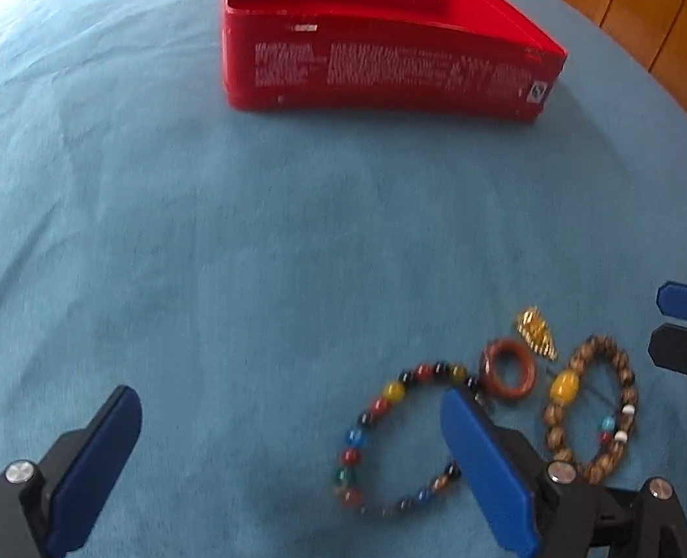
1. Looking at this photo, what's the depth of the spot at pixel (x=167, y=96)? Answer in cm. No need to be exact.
Depth: 23 cm.
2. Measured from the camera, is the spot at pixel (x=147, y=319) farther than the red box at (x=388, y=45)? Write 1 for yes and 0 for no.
0
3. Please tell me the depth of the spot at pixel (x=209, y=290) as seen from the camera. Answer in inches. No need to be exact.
The depth is 7 in.
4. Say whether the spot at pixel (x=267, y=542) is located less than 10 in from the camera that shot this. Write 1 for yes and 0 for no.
1
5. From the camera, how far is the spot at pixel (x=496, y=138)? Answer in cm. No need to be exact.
The depth is 26 cm.
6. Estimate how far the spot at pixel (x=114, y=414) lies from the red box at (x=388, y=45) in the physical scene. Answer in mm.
I'd say 233 mm.
